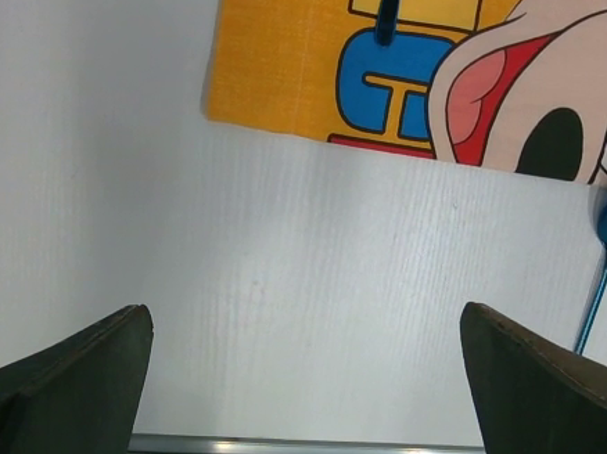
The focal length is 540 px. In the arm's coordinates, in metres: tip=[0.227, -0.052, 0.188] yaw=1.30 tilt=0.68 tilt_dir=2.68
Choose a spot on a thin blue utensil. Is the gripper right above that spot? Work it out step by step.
Thin blue utensil: pixel (387, 15)
Spot straight below the gripper: (262, 223)
Gap right in the picture ≈ 0.071 m
Gap up in the picture ≈ 0.114 m
Picture right, in the arm's axes = (cos(yaw), sin(yaw)) = (cos(1.30), sin(1.30)) = (0.267, 0.964)
Picture up, in the arm's axes = (-sin(yaw), cos(yaw)) = (-0.964, 0.267)
Move = gap right * picture right + gap up * picture up = 0.071 * (0.267, 0.964) + 0.114 * (-0.964, 0.267) = (-0.091, 0.099) m
New position = tip + move = (0.227, -0.052) + (-0.091, 0.099) = (0.136, 0.047) m
Distance to move = sqrt((-0.091)^2 + 0.099^2) = 0.134 m
Lined up (within 0.02 m)? 0.134 >= 0.02, so no
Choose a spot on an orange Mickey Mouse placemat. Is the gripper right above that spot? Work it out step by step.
Orange Mickey Mouse placemat: pixel (530, 64)
Spot straight below the gripper: (262, 223)
Gap right in the picture ≈ 0.157 m
Gap up in the picture ≈ 0.090 m
Picture right, in the arm's axes = (cos(yaw), sin(yaw)) = (cos(1.30), sin(1.30)) = (0.267, 0.964)
Picture up, in the arm's axes = (-sin(yaw), cos(yaw)) = (-0.964, 0.267)
Move = gap right * picture right + gap up * picture up = 0.157 * (0.267, 0.964) + 0.090 * (-0.964, 0.267) = (-0.045, 0.175) m
New position = tip + move = (0.227, -0.052) + (-0.045, 0.175) = (0.182, 0.123) m
Distance to move = sqrt((-0.045)^2 + 0.175^2) = 0.181 m
Lined up (within 0.02 m)? 0.181 >= 0.02, so no
